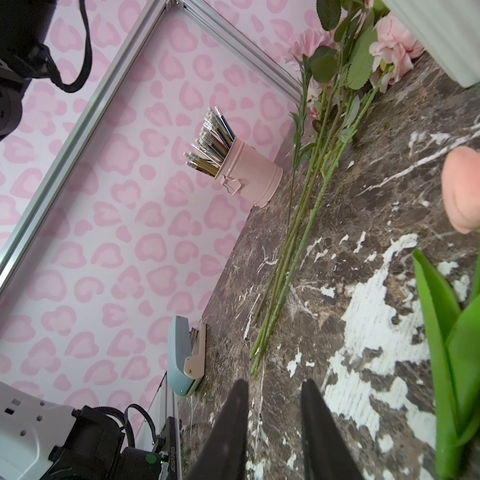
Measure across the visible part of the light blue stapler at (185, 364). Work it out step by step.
Physical size ≈ 13.7 cm
Edge pixels: (185, 396), (187, 319)
Apparent size = √((187 - 185)² + (396 - 319)²) = 77 px
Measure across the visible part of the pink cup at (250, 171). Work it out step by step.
Physical size ≈ 8.9 cm
Edge pixels: (235, 194), (262, 155)
Apparent size = √((262 - 235)² + (194 - 155)²) = 47 px
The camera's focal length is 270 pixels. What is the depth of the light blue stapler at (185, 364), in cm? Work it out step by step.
Distance from the camera = focal length · physical size / apparent size = 270 · 13.7 / 77 = 48.0 cm
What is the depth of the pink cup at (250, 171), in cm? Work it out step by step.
Distance from the camera = focal length · physical size / apparent size = 270 · 8.9 / 47 = 51.1 cm
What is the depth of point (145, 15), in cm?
59.6
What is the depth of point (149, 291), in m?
0.656
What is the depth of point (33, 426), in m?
0.303
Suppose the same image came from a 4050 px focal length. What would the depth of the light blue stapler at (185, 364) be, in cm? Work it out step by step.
Distance from the camera = focal length · physical size / apparent size = 4050 · 13.7 / 77 = 720.6 cm
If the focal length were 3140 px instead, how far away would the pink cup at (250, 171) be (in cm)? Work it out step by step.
Distance from the camera = focal length · physical size / apparent size = 3140 · 8.9 / 47 = 594.6 cm
